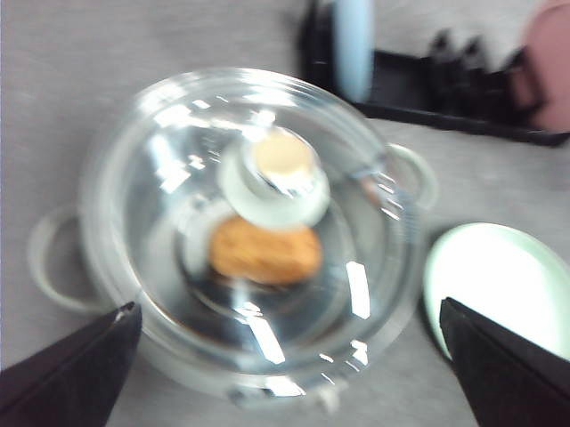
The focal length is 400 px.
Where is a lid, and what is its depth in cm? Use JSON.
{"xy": [246, 209], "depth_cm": 25.4}
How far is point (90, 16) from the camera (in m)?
0.513
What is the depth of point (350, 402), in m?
0.383
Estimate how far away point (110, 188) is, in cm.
27.6
